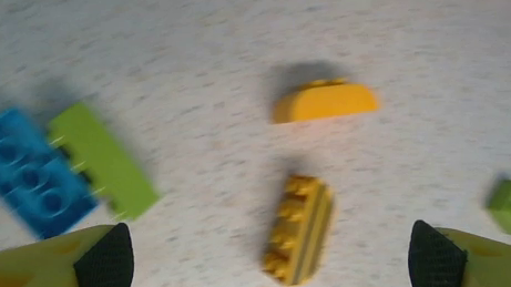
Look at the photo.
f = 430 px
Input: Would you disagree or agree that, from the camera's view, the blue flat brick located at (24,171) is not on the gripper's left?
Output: disagree
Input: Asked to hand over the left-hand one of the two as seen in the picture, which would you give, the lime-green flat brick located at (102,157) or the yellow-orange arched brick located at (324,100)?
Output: the lime-green flat brick
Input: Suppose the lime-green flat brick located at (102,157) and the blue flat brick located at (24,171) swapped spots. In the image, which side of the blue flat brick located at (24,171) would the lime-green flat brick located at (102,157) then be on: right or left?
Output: left
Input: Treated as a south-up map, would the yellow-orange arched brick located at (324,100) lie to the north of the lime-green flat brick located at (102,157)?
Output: no
